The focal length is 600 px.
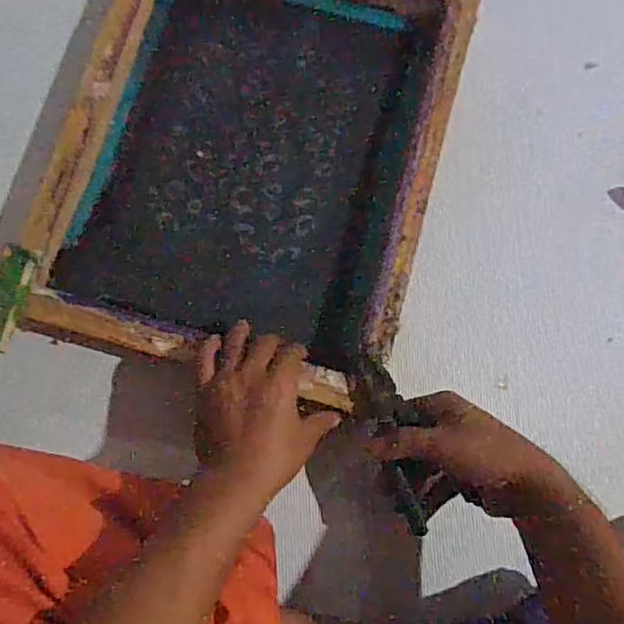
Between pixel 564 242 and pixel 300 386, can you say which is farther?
pixel 564 242

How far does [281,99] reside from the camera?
23.87 inches

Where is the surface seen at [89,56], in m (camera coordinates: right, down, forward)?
(-0.219, -0.251, 0.568)

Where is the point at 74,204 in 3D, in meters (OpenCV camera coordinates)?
(-0.225, -0.101, 0.551)

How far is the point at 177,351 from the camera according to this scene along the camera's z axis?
0.526 metres

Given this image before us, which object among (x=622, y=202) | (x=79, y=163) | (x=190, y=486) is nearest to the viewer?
(x=190, y=486)

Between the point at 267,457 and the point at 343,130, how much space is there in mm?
322

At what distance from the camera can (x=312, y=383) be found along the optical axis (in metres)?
0.531

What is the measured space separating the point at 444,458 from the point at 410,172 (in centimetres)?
26.3

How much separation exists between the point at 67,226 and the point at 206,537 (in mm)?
303

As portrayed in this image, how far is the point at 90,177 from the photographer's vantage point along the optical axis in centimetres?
56.0

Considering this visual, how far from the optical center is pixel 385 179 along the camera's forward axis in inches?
22.71

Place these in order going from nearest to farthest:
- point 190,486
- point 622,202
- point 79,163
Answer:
point 190,486, point 79,163, point 622,202

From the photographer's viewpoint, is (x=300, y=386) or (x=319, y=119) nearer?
(x=300, y=386)

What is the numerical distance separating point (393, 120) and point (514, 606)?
1.402 ft

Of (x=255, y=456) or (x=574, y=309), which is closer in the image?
(x=255, y=456)

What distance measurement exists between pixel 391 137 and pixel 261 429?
303 millimetres

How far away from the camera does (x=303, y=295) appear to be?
1.854ft

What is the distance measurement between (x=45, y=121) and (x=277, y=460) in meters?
0.383

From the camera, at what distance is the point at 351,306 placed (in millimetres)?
554

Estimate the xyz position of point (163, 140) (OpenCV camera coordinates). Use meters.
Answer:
(-0.150, -0.173, 0.592)

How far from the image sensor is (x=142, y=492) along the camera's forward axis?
47.5cm

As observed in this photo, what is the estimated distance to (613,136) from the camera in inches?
24.37
